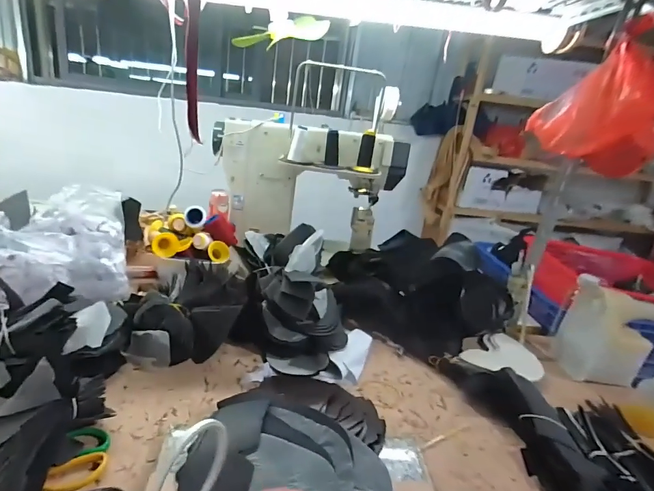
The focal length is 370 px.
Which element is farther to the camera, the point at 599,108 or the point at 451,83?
the point at 451,83

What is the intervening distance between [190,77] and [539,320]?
1.038 metres

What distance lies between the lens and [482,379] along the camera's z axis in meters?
0.749

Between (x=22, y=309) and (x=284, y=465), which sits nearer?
(x=284, y=465)

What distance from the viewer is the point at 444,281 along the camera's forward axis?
871mm

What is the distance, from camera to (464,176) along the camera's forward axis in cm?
223.1

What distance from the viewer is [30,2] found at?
6.248ft

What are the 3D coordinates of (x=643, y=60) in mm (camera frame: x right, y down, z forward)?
(634, -372, 811)

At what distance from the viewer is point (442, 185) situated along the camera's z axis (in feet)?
7.464

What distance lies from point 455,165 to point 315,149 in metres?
1.307

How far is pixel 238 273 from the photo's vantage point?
0.990m

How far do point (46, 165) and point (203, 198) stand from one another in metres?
0.739

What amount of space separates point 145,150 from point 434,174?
1596 mm

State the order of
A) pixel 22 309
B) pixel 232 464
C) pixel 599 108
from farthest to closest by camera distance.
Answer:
1. pixel 599 108
2. pixel 22 309
3. pixel 232 464

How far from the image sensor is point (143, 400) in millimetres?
621

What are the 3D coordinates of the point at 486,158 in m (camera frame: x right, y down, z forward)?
(0.910, -0.500, 2.236)

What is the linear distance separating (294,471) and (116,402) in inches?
13.22

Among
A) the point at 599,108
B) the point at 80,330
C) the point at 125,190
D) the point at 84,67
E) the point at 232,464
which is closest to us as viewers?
the point at 232,464

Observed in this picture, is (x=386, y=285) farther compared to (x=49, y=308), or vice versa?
(x=386, y=285)

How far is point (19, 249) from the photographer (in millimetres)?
783

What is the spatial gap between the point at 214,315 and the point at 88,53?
2287 millimetres

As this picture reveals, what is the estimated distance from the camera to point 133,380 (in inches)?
25.75

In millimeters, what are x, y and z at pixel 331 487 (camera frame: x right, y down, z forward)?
(5, 306, 474)
